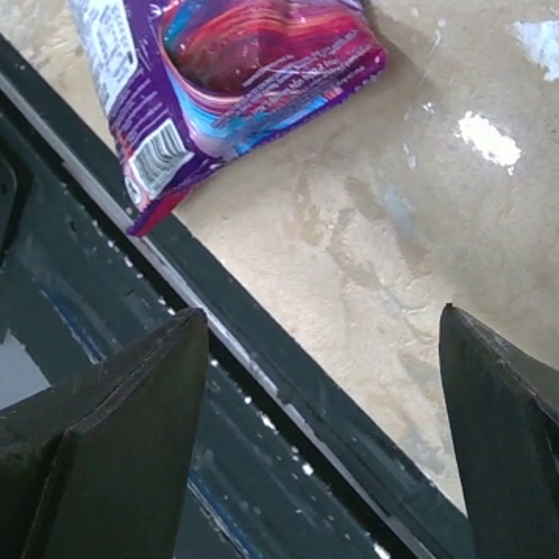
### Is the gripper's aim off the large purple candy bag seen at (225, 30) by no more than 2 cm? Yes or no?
No

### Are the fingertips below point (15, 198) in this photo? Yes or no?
Yes.

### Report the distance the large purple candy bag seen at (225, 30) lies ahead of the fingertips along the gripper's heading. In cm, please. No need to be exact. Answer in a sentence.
That'd be 9 cm.

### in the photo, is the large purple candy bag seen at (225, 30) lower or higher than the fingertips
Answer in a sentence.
The large purple candy bag seen at (225, 30) is higher in the photo.

